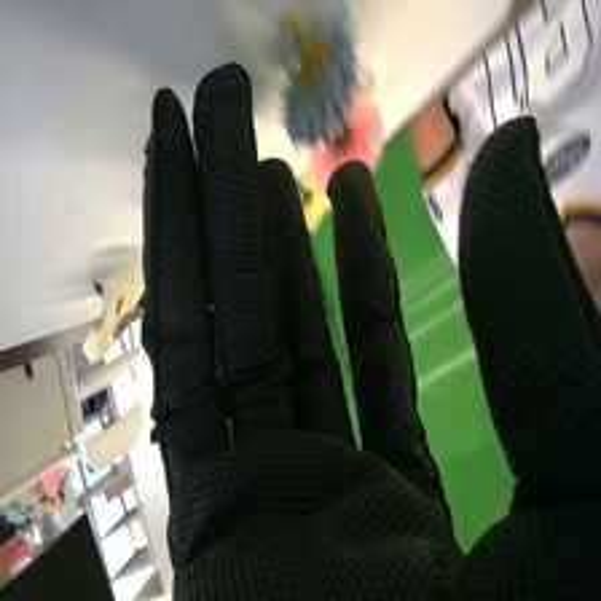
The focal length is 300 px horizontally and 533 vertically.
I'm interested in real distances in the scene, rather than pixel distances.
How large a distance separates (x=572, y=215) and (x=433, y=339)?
0.591 metres

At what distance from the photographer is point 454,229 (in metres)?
0.734

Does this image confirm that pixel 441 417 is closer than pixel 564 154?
No

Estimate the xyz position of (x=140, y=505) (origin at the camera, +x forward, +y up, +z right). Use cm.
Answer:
(302.7, -117.5, -163.6)

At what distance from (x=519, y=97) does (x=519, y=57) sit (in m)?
0.045

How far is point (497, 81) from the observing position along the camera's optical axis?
24.69 inches

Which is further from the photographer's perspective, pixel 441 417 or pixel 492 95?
pixel 441 417

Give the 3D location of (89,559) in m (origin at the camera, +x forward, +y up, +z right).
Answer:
(0.768, -0.376, -0.546)

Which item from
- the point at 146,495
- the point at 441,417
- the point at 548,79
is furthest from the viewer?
the point at 146,495

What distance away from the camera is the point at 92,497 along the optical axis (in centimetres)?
318.9

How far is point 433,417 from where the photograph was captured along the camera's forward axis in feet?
3.985

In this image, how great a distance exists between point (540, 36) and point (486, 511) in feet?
3.258

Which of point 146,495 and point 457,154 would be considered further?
point 146,495

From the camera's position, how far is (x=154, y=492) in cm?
293.8

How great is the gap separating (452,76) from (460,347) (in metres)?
0.997

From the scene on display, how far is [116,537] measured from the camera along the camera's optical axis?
3189mm

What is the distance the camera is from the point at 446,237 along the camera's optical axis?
0.766m

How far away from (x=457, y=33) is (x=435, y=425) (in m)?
1.153

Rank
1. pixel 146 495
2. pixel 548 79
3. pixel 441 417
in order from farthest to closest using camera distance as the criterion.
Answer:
pixel 146 495 → pixel 441 417 → pixel 548 79

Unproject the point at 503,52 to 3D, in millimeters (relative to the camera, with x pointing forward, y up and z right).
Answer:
(609, 281, 405)

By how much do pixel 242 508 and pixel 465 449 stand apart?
1322 mm

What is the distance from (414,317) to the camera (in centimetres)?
119.0

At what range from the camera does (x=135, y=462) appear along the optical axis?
2986mm
